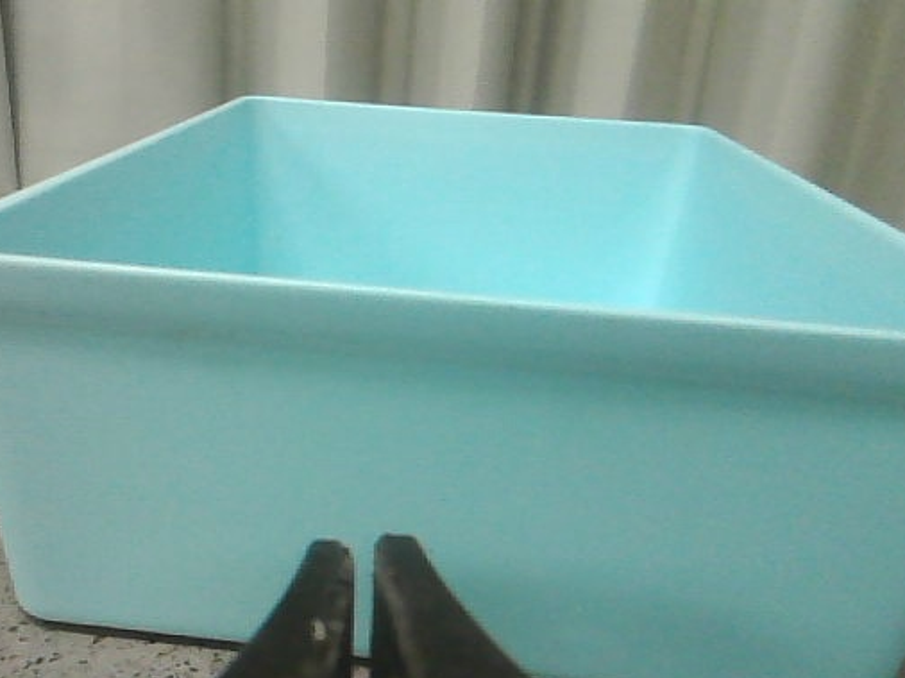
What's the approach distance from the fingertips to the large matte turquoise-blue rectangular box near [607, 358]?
About 7.0 cm
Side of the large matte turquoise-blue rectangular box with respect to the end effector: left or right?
Right
